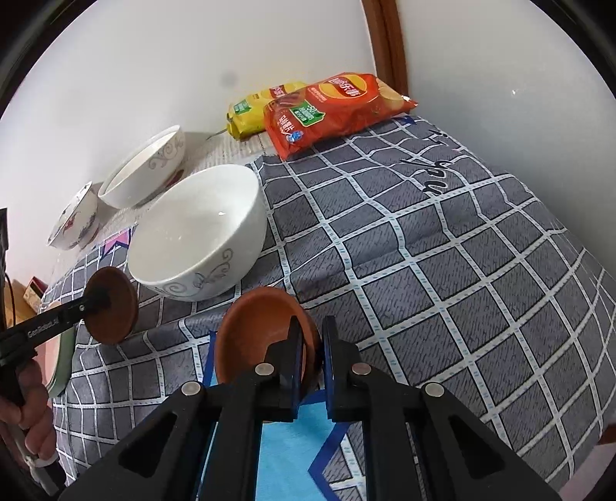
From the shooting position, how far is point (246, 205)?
0.590ft

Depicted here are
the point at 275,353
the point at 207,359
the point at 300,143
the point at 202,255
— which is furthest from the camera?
the point at 300,143

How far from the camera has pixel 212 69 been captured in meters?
0.319

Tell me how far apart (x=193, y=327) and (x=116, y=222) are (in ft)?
1.163

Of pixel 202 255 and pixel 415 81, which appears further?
pixel 415 81

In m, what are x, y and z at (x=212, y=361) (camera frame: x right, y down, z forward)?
(-0.072, 0.071, 0.148)

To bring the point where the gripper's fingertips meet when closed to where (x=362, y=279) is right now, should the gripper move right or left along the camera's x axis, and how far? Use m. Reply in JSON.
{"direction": "right", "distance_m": 0.032}

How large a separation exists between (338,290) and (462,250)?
9.9cm

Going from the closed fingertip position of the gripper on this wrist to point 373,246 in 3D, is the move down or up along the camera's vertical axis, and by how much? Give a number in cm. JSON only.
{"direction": "up", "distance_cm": 4.8}

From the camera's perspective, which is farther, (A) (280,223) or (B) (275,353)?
(A) (280,223)

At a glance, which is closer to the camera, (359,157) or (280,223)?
(280,223)

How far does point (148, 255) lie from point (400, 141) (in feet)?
0.969

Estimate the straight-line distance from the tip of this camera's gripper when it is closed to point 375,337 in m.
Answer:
0.038

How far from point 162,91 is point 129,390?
50.5 cm

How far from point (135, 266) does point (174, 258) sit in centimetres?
4.4

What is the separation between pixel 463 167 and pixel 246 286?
22.2 cm

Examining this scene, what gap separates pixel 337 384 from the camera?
7.0 cm

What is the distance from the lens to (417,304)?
0.453ft

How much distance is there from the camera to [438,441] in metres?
0.041

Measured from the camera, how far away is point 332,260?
157 millimetres

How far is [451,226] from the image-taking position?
16.6 centimetres

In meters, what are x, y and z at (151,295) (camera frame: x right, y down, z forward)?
(-0.165, 0.033, 0.200)

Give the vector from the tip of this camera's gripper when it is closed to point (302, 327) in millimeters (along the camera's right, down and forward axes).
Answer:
(-6, -7, -25)

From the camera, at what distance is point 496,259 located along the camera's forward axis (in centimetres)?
13.9

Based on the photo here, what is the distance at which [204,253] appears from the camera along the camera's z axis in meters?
0.195

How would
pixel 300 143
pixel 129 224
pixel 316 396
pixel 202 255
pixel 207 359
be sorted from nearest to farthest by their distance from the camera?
pixel 316 396 → pixel 207 359 → pixel 202 255 → pixel 300 143 → pixel 129 224

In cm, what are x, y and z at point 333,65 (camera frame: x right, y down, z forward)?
(4.5, -42.7, 38.2)
